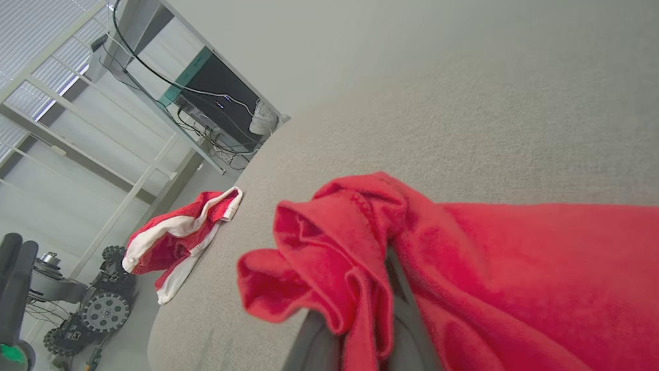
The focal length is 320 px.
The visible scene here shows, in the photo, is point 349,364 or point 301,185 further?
point 301,185

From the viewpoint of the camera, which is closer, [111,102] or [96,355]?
[96,355]

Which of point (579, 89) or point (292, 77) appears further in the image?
point (292, 77)

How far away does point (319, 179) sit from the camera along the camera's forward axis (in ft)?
1.186

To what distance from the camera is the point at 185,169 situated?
233.3 centimetres

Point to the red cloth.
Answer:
(528, 293)

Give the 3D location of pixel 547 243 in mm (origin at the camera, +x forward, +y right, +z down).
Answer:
(123, 90, 23)

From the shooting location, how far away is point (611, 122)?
0.548 ft

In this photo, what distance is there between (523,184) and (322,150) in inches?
10.31

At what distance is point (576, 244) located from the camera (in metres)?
0.119

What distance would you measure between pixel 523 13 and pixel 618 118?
47.2 cm

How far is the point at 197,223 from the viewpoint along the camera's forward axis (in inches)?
19.07

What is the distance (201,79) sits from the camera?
153.6 cm

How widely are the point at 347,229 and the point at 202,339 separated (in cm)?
33.3

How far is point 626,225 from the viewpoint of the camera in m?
0.119

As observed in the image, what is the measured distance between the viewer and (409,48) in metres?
0.691

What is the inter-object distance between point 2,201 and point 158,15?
1609 mm

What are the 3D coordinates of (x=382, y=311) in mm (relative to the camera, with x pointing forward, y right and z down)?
(71, 12, 29)
